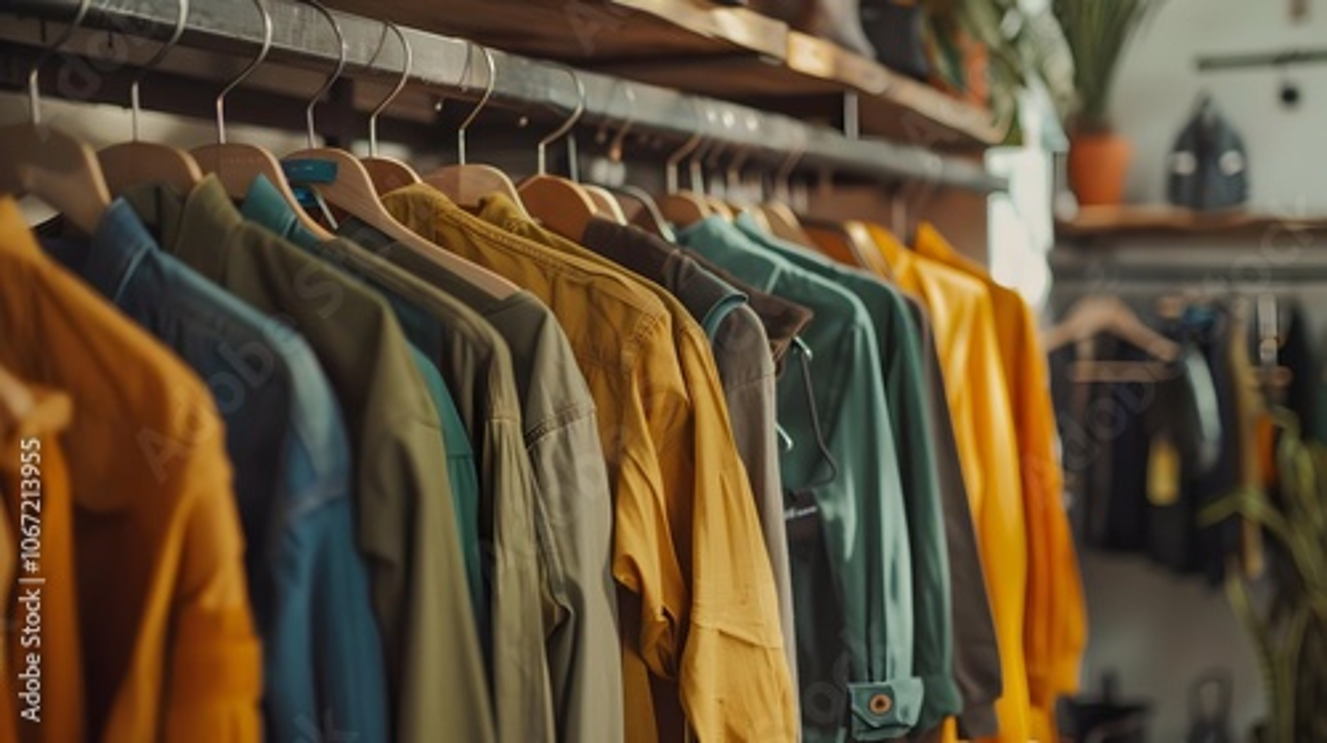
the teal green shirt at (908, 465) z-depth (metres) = 3.1
